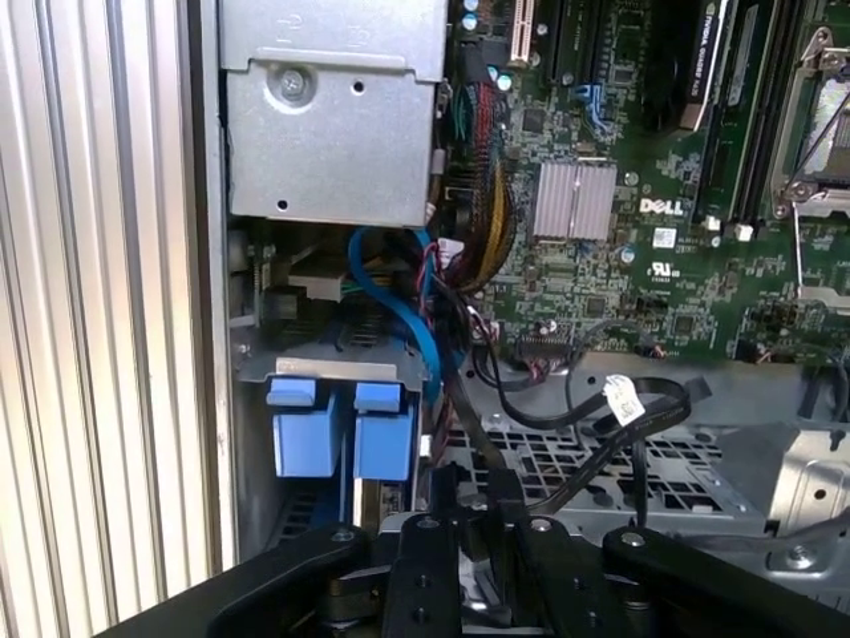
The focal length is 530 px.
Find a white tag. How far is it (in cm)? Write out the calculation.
Location: (620, 395)
Edge pixels: (611, 374), (633, 420)
Span in pixels = sqrt((633 - 611)**2 + (420 - 374)**2) = 51 px
Actual span ~ 2.1 cm
Depth = focal length * actual span / span in pixels = 530 * 2.1 / 51 = 21.8 cm
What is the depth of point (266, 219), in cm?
19.3
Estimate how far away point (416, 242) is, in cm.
24.0
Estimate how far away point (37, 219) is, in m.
0.331
